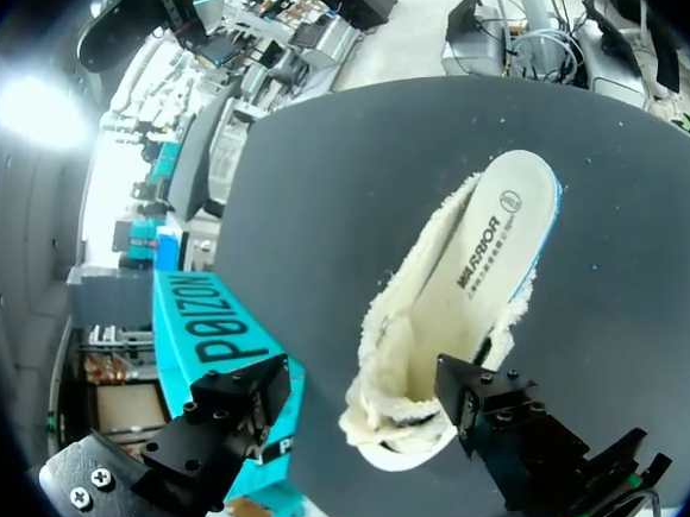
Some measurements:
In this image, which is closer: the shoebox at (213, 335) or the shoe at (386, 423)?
shoe

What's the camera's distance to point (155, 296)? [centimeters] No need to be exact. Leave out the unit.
45

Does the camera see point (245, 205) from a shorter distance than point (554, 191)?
nope

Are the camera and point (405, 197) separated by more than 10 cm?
yep

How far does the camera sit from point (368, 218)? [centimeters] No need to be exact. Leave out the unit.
26

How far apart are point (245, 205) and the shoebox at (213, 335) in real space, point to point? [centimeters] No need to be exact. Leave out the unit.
27

